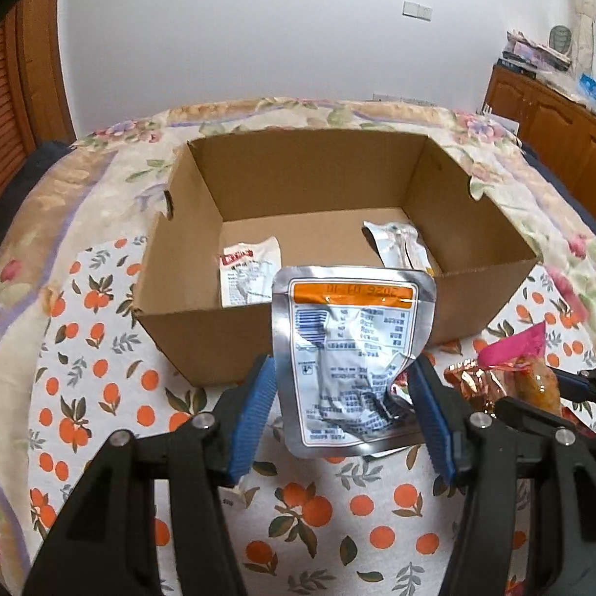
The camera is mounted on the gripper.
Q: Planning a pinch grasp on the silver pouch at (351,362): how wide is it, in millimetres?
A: Close to 55 millimetres.
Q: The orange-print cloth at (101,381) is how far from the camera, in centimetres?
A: Depth: 21.8 centimetres.
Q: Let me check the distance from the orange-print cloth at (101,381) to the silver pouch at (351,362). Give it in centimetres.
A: Close to 27.6 centimetres.
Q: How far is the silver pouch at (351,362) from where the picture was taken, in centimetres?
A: Around 11.2 centimetres.
